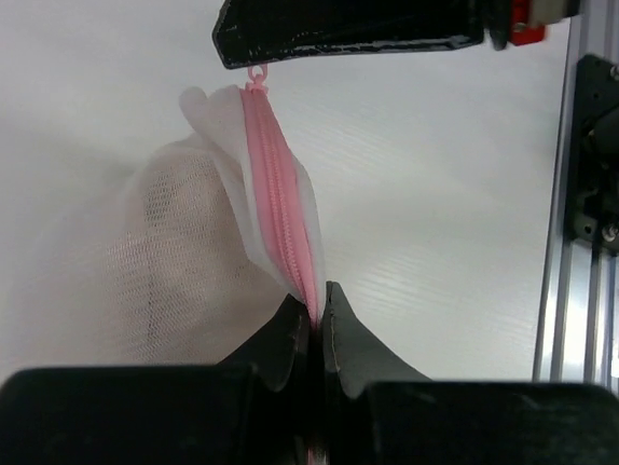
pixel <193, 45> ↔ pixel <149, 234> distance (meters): 0.209
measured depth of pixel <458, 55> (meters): 0.379
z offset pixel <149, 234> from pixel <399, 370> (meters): 0.125
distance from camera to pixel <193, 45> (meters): 0.313
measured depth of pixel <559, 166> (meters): 0.372
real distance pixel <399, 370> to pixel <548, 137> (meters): 0.416
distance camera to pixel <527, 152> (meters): 0.368
